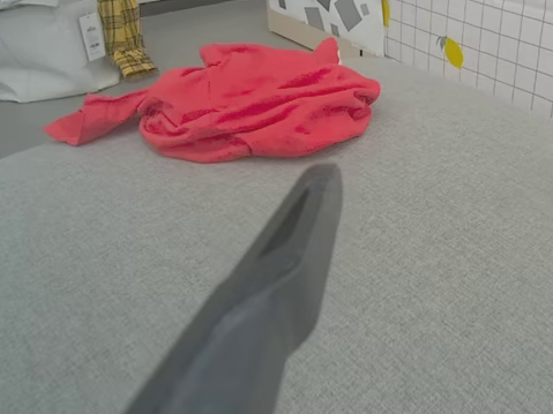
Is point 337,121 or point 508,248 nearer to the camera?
point 508,248

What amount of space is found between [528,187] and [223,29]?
1650mm

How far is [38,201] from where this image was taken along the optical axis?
0.47 metres

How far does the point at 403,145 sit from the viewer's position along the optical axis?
1.503 feet

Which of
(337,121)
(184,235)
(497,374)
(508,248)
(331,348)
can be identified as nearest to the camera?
(497,374)

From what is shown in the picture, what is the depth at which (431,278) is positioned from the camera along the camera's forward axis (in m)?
0.33

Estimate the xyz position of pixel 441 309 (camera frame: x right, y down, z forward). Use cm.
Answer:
(8.9, 5.7, 31.0)

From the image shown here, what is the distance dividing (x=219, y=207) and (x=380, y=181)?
113 mm

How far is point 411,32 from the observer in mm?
1270

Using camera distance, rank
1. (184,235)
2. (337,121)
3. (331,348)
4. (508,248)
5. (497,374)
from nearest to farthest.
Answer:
(497,374)
(331,348)
(508,248)
(184,235)
(337,121)

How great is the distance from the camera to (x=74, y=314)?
1.214 feet

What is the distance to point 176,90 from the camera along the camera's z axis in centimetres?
50.9

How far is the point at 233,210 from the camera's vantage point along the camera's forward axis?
1.364 feet

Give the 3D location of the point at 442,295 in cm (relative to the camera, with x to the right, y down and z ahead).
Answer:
(9.2, 5.1, 31.7)

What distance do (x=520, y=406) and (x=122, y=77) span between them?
151.8cm

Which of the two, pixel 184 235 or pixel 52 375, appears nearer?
pixel 52 375

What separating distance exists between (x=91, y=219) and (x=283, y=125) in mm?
143

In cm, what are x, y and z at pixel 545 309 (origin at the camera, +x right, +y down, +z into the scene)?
(14.4, 5.8, 29.6)

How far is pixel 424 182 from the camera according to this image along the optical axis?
0.41 meters

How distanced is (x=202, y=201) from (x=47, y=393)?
0.15 meters

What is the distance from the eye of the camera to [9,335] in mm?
371

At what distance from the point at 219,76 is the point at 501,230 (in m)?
0.27

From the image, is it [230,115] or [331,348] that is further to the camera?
[230,115]
